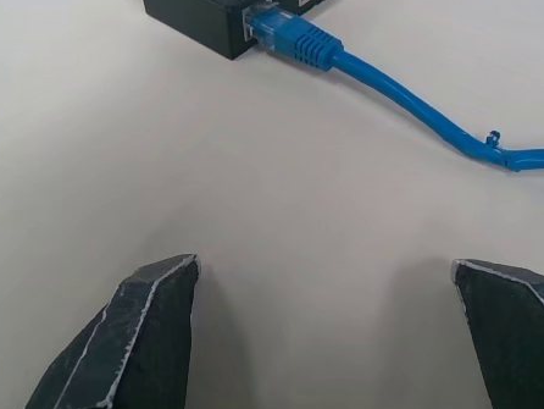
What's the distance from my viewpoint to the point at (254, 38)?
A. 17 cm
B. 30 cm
A.

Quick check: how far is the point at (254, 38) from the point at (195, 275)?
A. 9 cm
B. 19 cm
A.

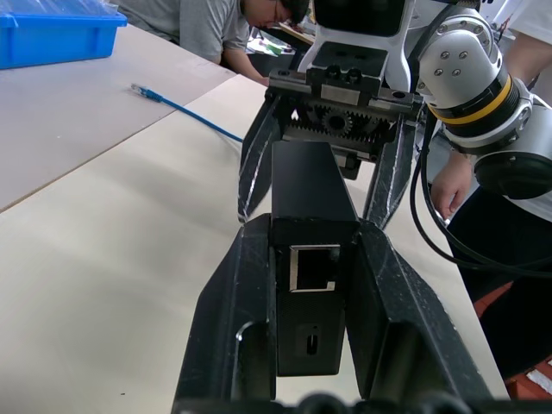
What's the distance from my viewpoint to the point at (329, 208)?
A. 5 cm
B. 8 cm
B.

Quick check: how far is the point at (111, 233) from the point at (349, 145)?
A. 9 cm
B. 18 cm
B.

